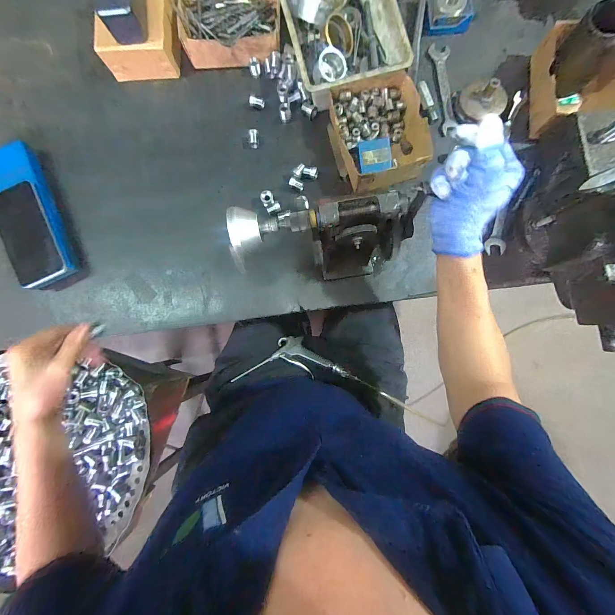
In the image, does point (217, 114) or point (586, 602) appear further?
point (217, 114)

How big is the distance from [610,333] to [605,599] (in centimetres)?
37.9

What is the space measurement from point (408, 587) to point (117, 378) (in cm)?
51.7

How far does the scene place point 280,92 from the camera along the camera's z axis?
0.50 metres

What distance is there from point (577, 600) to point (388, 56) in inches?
26.37

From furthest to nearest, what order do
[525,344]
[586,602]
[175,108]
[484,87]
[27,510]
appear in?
[525,344] > [175,108] > [484,87] > [27,510] > [586,602]

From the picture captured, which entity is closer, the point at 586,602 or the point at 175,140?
the point at 586,602

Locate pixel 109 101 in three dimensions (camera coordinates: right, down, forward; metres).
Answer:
(-0.362, -0.377, 0.515)

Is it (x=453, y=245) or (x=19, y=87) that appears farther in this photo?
(x=19, y=87)

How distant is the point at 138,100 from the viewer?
0.52 metres

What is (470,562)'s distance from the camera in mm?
149

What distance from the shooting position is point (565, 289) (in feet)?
1.46

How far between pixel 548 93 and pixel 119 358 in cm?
94.9

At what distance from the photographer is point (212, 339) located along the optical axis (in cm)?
104.6

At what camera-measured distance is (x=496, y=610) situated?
0.14 metres

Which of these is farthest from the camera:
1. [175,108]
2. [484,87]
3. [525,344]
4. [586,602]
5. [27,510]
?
[525,344]

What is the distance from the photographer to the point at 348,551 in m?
0.18

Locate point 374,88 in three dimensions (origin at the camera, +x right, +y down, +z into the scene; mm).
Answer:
(111, -363, 467)

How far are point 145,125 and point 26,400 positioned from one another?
0.48m

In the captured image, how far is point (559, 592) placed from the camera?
0.524ft

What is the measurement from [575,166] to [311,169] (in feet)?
1.24

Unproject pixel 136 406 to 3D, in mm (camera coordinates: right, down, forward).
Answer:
(-301, 174, 496)

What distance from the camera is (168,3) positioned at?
0.47 meters
